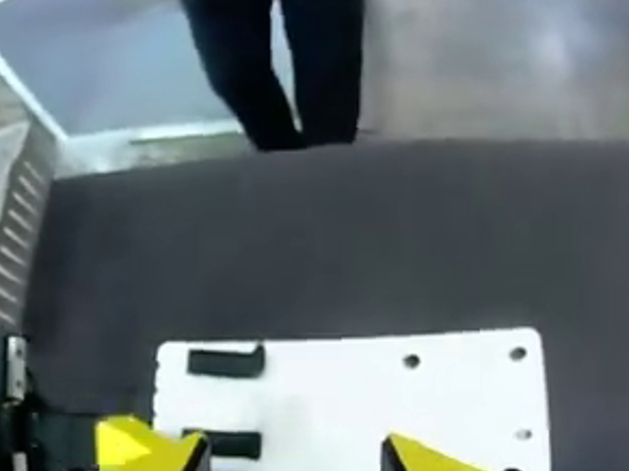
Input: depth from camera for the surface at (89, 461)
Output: 155 millimeters
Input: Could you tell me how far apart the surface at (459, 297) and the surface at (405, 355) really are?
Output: 65 millimeters
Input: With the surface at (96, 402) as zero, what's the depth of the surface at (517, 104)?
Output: 942 millimeters
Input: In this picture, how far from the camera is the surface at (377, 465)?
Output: 284 millimeters
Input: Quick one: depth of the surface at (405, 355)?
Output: 311 millimeters
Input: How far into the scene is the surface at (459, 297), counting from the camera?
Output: 335 millimeters
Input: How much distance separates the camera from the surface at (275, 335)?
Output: 344 millimeters
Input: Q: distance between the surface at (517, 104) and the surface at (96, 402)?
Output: 1360 millimeters
